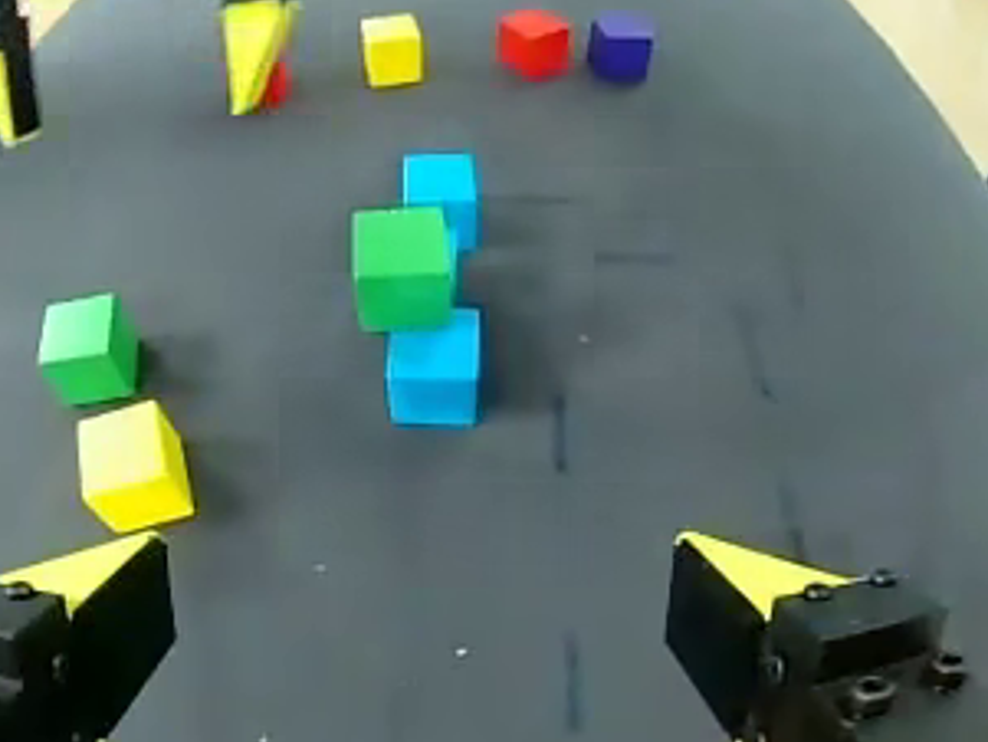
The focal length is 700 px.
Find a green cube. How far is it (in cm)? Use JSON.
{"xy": [398, 244], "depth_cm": 22.0}
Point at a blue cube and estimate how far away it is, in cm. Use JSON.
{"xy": [434, 366], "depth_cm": 22.5}
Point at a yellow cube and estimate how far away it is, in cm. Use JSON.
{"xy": [136, 474], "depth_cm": 19.7}
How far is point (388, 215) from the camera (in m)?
0.228
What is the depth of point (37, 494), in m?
0.222
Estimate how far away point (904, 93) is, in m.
0.402
